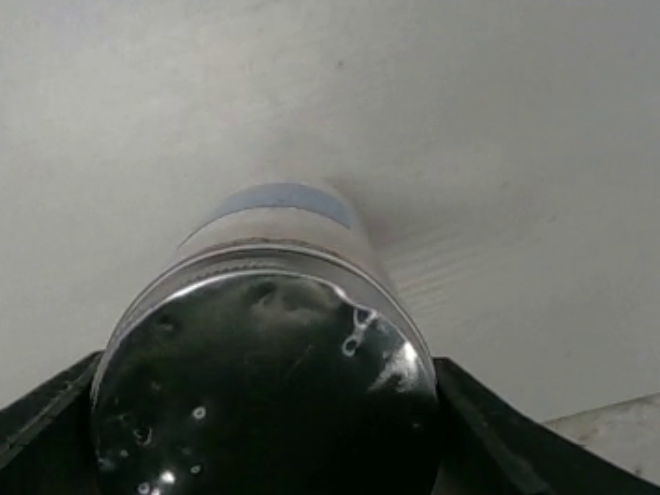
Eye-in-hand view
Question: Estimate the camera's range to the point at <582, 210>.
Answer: 0.313m

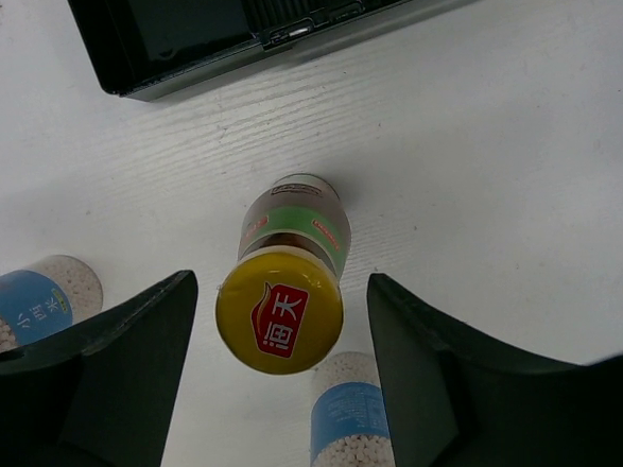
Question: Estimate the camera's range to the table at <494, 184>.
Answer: 0.284m

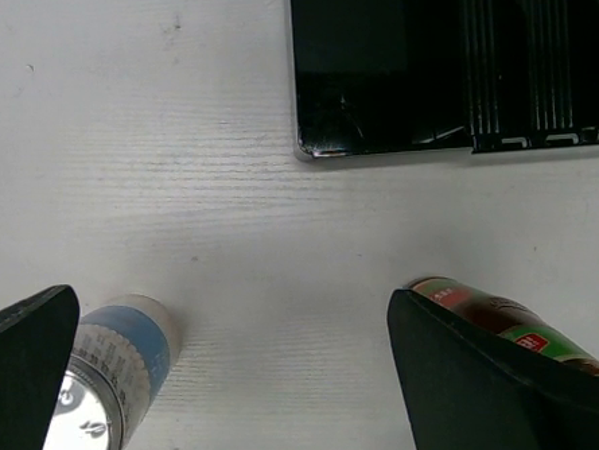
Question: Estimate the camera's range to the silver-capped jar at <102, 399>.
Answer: 0.183m

